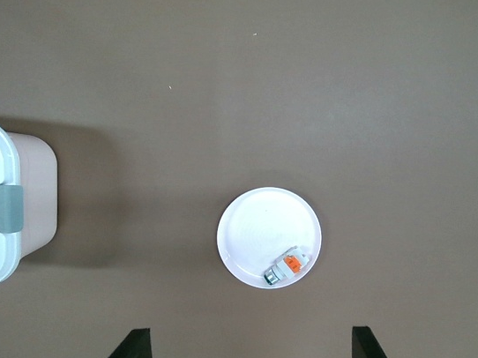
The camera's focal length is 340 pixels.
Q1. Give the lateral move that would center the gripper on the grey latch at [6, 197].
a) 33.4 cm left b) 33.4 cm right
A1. a

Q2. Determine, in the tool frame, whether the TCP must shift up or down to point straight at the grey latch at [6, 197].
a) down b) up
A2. b

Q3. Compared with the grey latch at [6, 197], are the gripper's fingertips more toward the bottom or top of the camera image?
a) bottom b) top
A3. a

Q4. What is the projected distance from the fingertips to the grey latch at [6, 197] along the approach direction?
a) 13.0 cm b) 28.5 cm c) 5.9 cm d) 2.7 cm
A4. b

